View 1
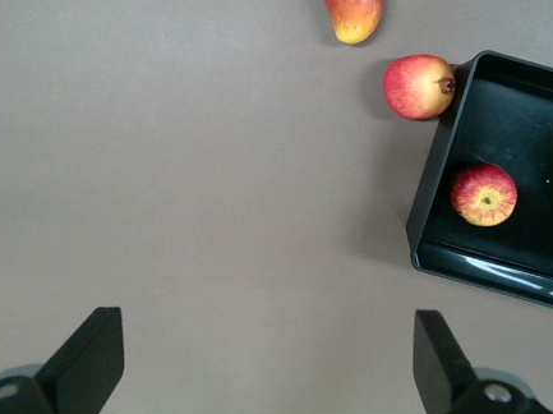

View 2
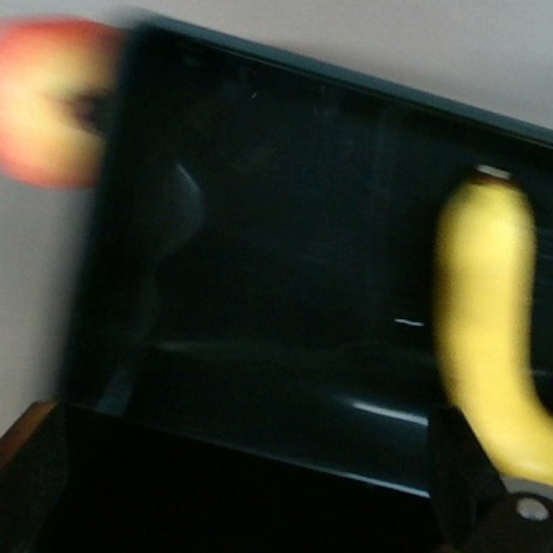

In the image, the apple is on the left.
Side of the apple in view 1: right.
